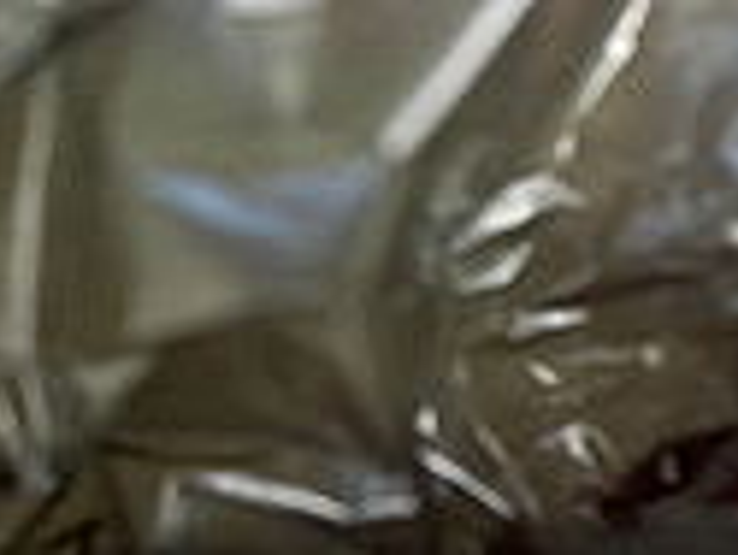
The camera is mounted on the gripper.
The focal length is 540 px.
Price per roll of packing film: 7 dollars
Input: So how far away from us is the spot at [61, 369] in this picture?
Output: Approximately 5.2in.
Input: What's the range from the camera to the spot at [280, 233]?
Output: Approximately 5.4in.
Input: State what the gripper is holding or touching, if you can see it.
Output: No gripper fingers can be made out in the photo, so I can't tell whether it is holding or touching anything.
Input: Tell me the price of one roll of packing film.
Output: One roll of packing film costs 7 dollars.
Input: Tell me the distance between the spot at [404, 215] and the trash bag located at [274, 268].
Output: Approximately 1.4in.
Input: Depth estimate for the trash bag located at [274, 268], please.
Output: Approximately 5.4in.
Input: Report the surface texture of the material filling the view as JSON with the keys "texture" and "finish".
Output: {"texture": "crinkled", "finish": "glossy"}
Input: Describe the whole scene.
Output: The photo is a blurry close-up filled by a shiny, crinkled material that looks like plastic film. It is mostly brown and olive, with bright white glints and some bluish reflections. No other object can be clearly identified.
